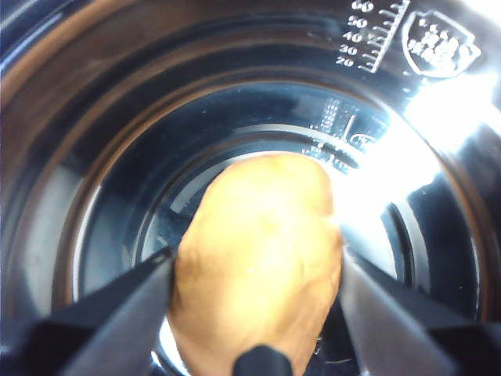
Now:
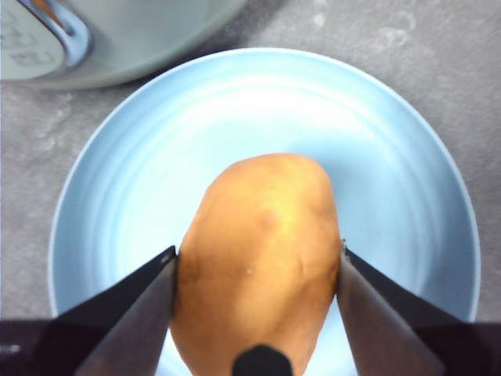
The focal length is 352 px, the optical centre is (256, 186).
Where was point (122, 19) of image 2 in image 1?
out of view
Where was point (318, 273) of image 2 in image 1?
moved
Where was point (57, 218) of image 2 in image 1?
out of view
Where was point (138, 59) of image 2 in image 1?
out of view
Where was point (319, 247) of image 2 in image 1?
moved
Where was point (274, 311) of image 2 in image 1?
moved
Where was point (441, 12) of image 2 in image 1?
out of view
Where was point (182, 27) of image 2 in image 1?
out of view
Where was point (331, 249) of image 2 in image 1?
moved
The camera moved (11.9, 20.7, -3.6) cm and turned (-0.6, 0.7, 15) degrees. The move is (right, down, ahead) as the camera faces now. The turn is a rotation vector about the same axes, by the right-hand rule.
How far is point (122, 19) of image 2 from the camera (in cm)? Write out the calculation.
Match in image 1: out of view, so can't triangulate
Depth by eye ~ 15.4 cm
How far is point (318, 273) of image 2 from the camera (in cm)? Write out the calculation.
Match in image 1: it moved, so can't triangulate
Depth by eye ~ 10.9 cm
